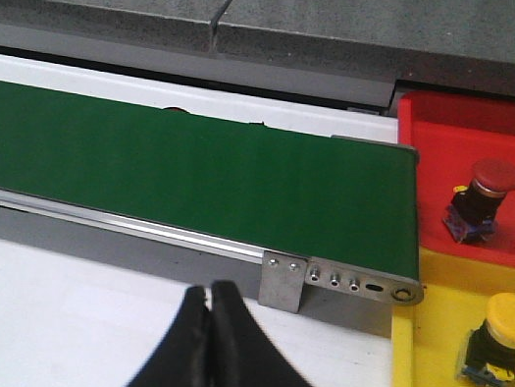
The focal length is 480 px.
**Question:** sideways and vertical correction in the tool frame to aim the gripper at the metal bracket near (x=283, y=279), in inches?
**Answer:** In the gripper's own frame, pointing the fingers straight at the metal bracket near (x=283, y=279) calls for a shift of 2.1 inches to the right and 4.9 inches down.

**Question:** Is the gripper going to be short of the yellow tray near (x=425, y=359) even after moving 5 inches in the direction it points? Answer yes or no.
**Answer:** yes

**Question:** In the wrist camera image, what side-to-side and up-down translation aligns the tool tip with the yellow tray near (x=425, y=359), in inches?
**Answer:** You'd go 6.3 inches to the right and 7.0 inches down.

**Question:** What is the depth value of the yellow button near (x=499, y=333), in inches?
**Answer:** Roughly 12.0 inches.

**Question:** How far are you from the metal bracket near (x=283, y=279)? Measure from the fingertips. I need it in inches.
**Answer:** I estimate 10.4 inches.

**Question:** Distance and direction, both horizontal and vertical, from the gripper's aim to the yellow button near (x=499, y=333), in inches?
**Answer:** That's 7.1 inches to the right and 4.7 inches down.

